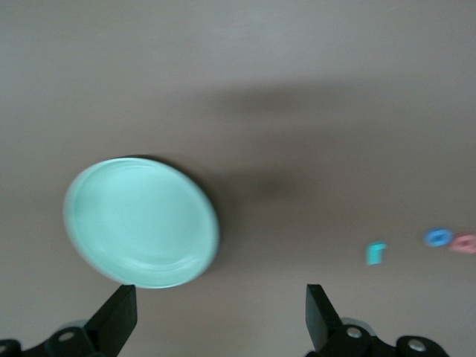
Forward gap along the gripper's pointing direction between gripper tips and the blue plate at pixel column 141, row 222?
0.232 m
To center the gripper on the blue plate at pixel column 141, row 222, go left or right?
left
